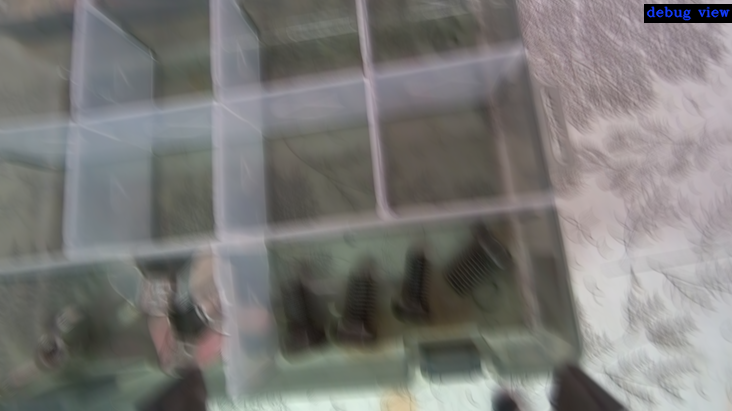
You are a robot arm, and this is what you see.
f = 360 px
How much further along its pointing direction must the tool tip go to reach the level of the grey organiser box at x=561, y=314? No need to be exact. Roughly 5 centimeters.
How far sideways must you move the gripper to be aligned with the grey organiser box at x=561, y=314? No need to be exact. 8 centimeters to the right.
